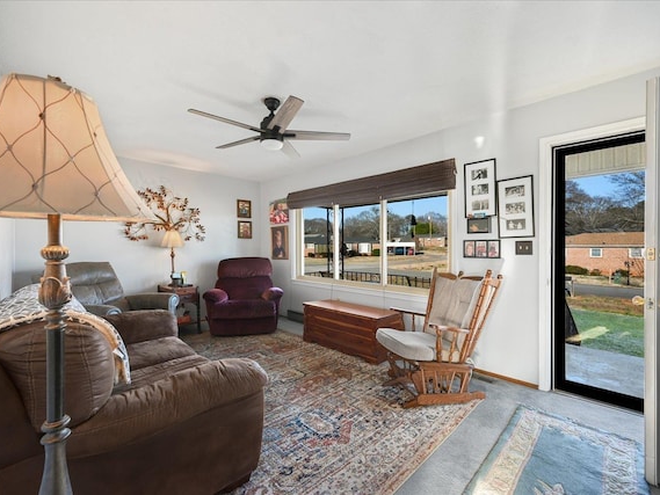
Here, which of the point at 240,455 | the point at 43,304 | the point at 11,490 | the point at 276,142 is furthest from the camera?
the point at 276,142

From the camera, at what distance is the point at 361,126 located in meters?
3.20

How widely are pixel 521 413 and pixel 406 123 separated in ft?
8.87

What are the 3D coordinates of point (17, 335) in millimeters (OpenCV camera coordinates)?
(-1073, 302, 1016)

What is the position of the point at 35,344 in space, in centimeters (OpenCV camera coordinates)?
(-98, 32, 98)

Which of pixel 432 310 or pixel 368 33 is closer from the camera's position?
pixel 368 33

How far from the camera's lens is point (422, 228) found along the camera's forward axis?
3.73 m

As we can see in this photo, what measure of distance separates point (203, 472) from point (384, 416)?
1.31m

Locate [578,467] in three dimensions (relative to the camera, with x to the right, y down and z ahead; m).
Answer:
(1.39, 1.24, 1.76)

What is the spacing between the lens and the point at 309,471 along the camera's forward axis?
1690mm

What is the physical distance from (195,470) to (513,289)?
9.09ft

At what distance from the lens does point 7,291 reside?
2551mm

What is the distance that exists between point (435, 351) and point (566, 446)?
0.91m

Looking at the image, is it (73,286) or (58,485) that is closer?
(58,485)

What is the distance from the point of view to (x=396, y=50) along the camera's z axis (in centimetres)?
197

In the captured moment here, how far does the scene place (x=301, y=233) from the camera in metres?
5.16

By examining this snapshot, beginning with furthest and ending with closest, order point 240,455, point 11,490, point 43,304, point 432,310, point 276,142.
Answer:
point 432,310 > point 276,142 > point 240,455 > point 11,490 > point 43,304

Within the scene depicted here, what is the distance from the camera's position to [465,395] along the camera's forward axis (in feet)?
8.00

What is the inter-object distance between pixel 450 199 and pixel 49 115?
327 centimetres

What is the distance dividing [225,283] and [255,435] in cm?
338

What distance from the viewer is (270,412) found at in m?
2.27

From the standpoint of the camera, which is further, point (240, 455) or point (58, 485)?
point (240, 455)

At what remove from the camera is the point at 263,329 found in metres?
4.25
